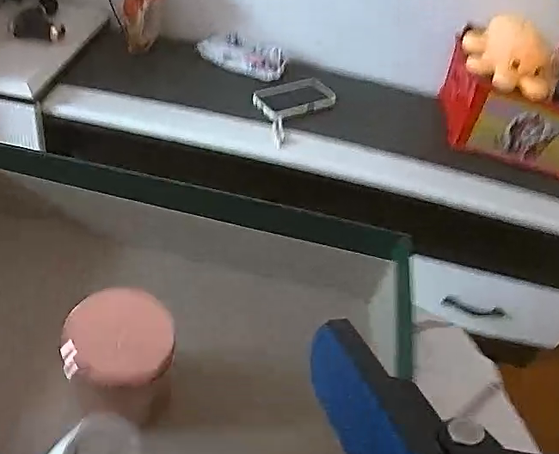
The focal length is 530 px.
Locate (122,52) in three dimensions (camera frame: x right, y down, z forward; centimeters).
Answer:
(-32.6, -37.4, 105.7)

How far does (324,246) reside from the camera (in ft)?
0.929

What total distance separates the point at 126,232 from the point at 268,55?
2.981 ft

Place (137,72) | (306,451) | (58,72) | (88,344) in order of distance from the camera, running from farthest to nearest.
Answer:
(137,72) → (58,72) → (306,451) → (88,344)

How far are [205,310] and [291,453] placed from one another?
0.091 meters

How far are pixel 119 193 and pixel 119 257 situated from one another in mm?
40

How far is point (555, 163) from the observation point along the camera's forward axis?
1.029m

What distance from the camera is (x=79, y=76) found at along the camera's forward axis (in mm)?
973

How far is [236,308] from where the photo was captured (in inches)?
11.26

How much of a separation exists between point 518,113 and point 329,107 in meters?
0.389

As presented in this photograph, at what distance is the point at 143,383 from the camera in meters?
0.195

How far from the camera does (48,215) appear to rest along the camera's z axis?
0.286 metres

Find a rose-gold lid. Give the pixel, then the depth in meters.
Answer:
(119, 352), 0.196 meters

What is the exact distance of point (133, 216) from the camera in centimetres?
28.3

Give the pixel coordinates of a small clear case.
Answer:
(295, 98)

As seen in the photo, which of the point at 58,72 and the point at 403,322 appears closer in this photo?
the point at 403,322

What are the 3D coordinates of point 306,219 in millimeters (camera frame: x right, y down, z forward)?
(14, -4, 275)

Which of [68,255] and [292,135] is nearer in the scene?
[68,255]

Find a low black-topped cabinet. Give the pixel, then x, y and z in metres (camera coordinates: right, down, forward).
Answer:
(359,124), at (0.162, -0.195, 1.021)

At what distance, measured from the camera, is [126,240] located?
29.5 centimetres
